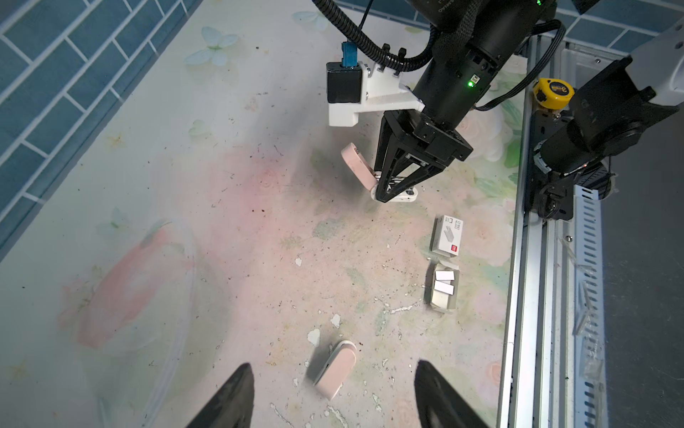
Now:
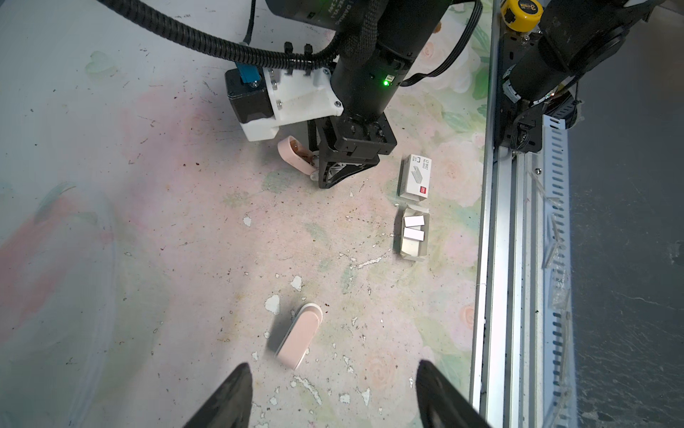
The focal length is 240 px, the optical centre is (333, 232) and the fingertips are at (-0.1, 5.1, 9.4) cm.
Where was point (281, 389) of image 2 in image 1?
[315, 416]
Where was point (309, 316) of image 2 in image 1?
[348, 353]
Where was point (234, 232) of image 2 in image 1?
[287, 269]
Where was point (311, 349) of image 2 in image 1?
[344, 383]
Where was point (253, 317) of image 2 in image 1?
[297, 346]
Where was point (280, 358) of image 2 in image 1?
[318, 388]
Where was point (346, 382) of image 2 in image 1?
[374, 420]
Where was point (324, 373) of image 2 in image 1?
[354, 408]
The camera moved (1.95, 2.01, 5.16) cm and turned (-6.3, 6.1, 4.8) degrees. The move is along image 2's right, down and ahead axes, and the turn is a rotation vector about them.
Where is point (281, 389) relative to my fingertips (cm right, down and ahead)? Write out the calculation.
Match in image 1: (315, 416)
Lens distortion: small
Without the rotation = (315, 416) rotated by (6.3, -6.1, -4.8) degrees = (305, 381)
Shift in x = 305 - 281 = 24 px
Pixels from centre = 305 - 333 = -28 px
Depth = (focal length * move right - pixels from centre * move ahead) / shift = (240 * 1.95 - (-28) * 5.16) / 24 = (468 - (-144.48)) / 24 = 612.48 / 24 = 25.5 cm
Right of the camera ~ -5.5 cm
Down from the camera ~ 15.4 cm
Offset = (right, down, depth) - fingertips = (-5.5, 15.4, 25.5) - (-0.1, 5.1, 9.4) = (-5.4, 10.3, 16.1) cm
Would closing now pinch that exact spot? no
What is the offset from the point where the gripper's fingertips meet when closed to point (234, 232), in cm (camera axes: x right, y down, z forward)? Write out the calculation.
Match in image 1: (287, 269)
Lens distortion: small
Without the rotation = (287, 269) rotated by (6.3, -6.1, -4.8) degrees = (263, 248)
Shift in x = 263 - 234 = 29 px
Pixels from centre = 263 - 333 = -70 px
Depth = (focal length * move right - pixels from centre * move ahead) / shift = (240 * 1.95 - (-70) * 5.16) / 29 = (468 - (-361.2)) / 29 = 829.2 / 29 = 28.6 cm
Right of the camera = (x - centre x) * depth / focal length = (234 - 333) * 28.6 / 240 = -11.8 cm
Down from the camera = (y - centre y) * depth / focal length = (232 - 232) * 28.6 / 240 = 0.0 cm
Offset = (right, down, depth) - fingertips = (-11.8, 0.0, 28.6) - (-0.1, 5.1, 9.4) = (-11.7, -5.1, 19.2) cm
Would closing now pinch that exact spot? no
